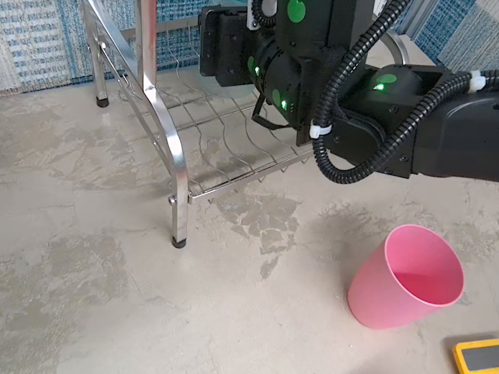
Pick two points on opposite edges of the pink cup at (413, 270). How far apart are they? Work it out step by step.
Real size ≈ 11.6 cm
Endpoints: (348, 301), (454, 251)
Apparent size = √((454 - 348)² + (301 - 251)²) = 117 px
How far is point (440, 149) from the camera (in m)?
0.24
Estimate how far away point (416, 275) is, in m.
0.39
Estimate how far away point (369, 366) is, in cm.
38.3
